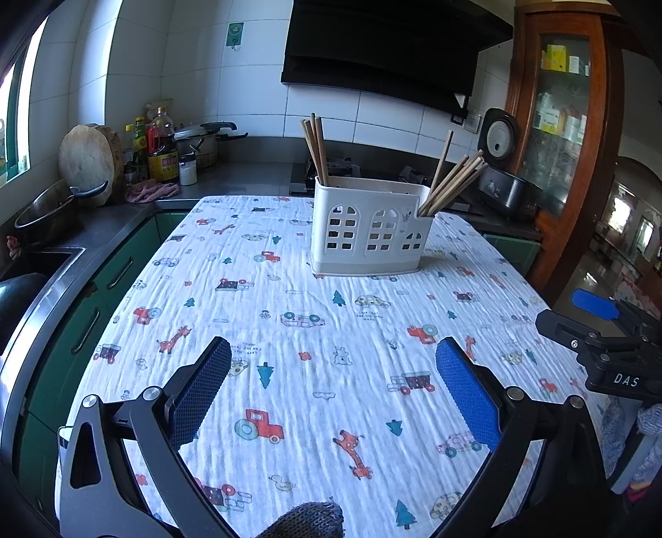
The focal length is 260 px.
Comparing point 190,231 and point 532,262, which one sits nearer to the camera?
point 190,231

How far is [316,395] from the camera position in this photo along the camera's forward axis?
0.236 metres

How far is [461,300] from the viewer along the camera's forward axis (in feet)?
1.282

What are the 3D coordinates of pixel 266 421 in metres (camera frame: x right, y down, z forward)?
(-0.064, 0.145, 0.204)

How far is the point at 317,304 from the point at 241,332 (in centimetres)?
11.2

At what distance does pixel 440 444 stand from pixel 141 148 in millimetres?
1140

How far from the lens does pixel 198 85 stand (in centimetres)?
83.8

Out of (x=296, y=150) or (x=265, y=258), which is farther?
(x=296, y=150)

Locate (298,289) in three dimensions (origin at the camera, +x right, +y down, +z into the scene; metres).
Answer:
(-0.052, 0.033, 0.370)

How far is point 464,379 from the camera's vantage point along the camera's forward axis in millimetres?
83

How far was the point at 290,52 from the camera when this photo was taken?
76.1 cm

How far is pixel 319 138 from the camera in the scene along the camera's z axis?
0.290 metres

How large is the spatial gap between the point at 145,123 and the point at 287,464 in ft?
3.878

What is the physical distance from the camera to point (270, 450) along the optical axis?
0.179 m

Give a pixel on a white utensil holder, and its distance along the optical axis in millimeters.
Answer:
(370, 232), 374 millimeters

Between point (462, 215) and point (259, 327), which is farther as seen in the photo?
point (462, 215)

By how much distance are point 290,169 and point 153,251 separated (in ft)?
2.068

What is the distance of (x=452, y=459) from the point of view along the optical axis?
17.7 cm
